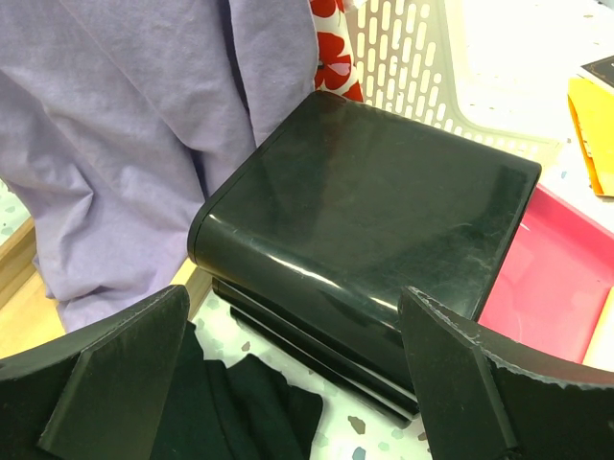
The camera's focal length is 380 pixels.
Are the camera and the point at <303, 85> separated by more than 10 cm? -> Yes
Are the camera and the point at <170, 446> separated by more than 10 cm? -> Yes
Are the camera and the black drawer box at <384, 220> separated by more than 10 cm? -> Yes
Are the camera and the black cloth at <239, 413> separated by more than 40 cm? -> No
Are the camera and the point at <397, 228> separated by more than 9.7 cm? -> Yes
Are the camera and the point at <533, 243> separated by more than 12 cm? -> Yes
